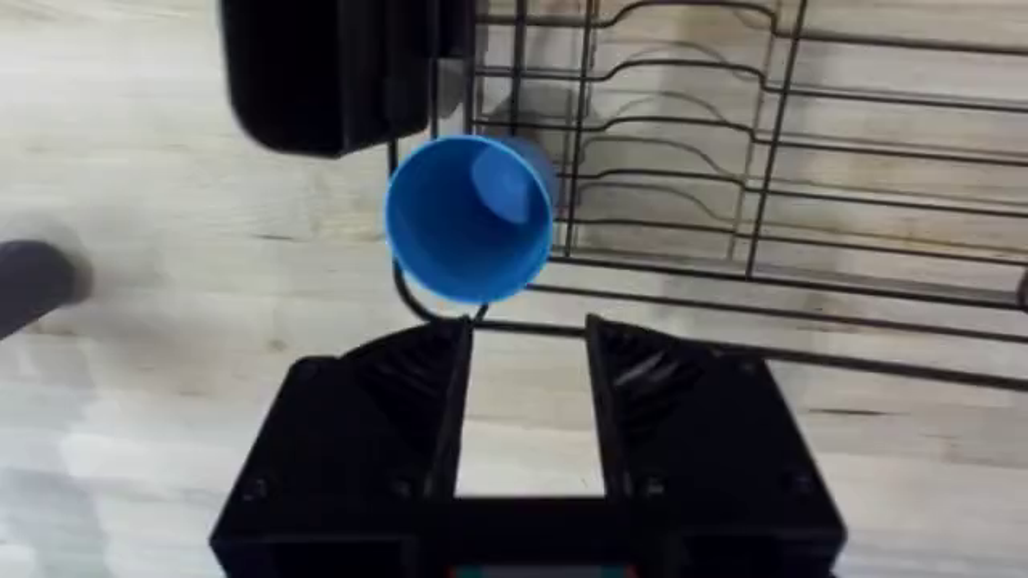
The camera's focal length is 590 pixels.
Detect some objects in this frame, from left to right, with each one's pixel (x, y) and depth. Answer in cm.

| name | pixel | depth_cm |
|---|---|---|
| black cylindrical object | [36, 278] | 40.5 |
| blue plastic cup | [469, 219] | 33.8 |
| black wire dish rack | [766, 177] | 33.9 |

